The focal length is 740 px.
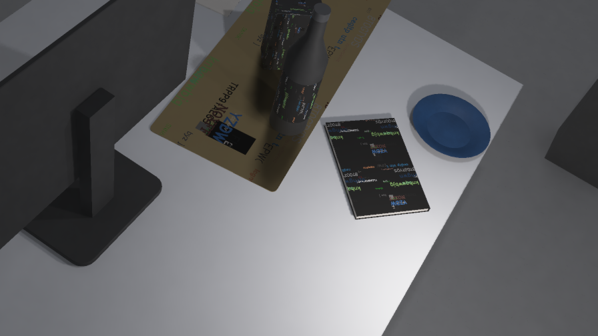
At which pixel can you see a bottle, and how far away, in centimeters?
(301, 76), 133.2 centimeters

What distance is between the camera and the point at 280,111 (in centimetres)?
142.3

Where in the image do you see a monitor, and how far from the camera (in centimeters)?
(79,125), 107.9 centimeters

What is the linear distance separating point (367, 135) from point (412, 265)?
291mm

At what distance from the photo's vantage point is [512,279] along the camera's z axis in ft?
8.183

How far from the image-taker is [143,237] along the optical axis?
1273 millimetres

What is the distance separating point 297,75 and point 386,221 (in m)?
0.321

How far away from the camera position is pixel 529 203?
2703mm

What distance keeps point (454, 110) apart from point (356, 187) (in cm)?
33.0

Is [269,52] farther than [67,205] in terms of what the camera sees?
Yes

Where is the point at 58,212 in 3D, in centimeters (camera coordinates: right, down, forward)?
(-40.7, 7.5, 125.6)

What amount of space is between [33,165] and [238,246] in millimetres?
399

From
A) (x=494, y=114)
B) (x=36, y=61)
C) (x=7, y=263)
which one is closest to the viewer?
(x=36, y=61)

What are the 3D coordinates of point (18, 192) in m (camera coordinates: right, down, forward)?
(-0.395, 0.034, 1.045)

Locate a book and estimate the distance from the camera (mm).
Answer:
(376, 168), 1453 mm

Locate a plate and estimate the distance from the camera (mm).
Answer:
[451,125], 1573 mm

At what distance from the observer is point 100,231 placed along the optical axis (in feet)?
4.105

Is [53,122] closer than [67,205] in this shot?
Yes

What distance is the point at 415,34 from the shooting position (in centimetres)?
172.6

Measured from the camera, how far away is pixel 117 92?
114.5 centimetres

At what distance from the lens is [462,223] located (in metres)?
2.588
